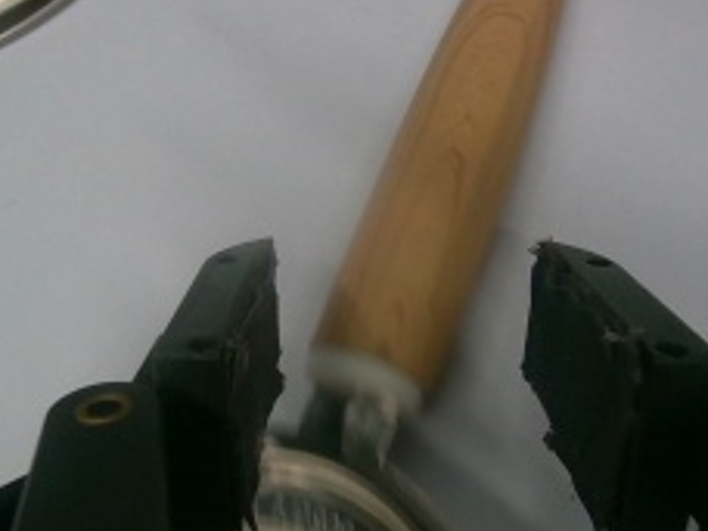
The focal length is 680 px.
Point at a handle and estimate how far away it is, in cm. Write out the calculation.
Position in the image: (448, 175)
Edge pixels: (405, 120), (515, 162)
Size in pixels = sqrt((515 - 405)^2 + (162 - 120)^2) = 118 px
Actual size: about 2.2 cm
Depth = focal length * actual size / size in pixels = 680 * 2.2 / 118 = 12.7 cm
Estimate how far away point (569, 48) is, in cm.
15.4
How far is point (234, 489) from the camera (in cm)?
7.4
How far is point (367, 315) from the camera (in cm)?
10.9
